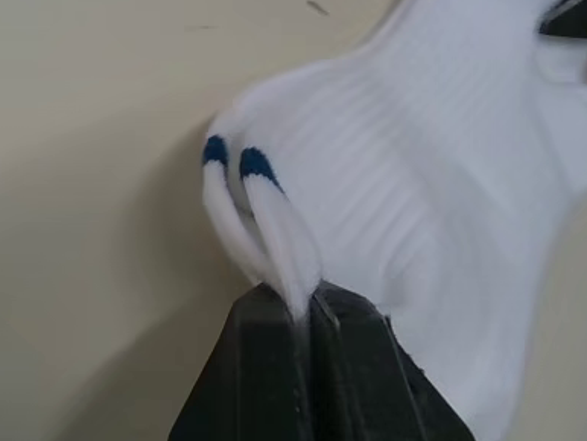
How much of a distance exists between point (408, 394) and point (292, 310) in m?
0.021

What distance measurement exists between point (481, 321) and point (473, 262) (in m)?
0.014

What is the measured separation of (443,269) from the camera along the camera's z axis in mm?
131

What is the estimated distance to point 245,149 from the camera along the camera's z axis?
10.2 cm

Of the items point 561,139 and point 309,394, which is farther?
point 561,139

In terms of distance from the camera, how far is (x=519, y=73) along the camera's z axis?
7.84 inches

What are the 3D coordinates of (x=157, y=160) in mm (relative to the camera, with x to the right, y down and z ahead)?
(-29, -13, 125)

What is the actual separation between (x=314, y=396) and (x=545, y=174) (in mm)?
146

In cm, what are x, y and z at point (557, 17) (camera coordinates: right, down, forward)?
(8.6, -6.6, 20.5)

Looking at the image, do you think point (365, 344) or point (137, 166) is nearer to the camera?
point (365, 344)

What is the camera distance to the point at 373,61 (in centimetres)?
16.1

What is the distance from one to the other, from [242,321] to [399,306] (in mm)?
48

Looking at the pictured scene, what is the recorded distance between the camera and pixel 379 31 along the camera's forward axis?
0.572 ft

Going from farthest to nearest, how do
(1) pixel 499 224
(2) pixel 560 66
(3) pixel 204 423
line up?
(2) pixel 560 66, (1) pixel 499 224, (3) pixel 204 423

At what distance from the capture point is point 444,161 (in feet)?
0.507

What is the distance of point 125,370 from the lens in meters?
0.105

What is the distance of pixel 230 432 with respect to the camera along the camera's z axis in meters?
0.062

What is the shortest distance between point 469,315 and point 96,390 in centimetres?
7.8

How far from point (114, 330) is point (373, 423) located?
0.061 metres

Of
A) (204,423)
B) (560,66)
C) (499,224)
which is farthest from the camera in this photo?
(560,66)

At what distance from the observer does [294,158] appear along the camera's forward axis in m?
0.116

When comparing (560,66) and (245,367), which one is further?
(560,66)

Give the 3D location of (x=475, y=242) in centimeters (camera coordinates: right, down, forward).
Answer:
(4.3, 0.5, 14.6)
